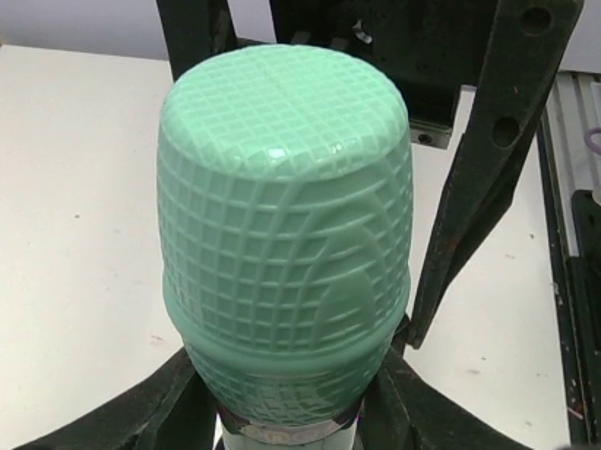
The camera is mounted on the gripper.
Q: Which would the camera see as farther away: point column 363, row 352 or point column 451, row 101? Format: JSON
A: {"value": "point column 451, row 101"}
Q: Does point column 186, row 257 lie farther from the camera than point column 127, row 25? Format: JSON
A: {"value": false}
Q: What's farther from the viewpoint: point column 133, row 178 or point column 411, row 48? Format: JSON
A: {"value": "point column 133, row 178"}
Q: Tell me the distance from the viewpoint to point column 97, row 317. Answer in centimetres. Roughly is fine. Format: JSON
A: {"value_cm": 55}
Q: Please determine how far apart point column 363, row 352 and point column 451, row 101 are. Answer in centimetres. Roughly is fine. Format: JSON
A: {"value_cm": 15}
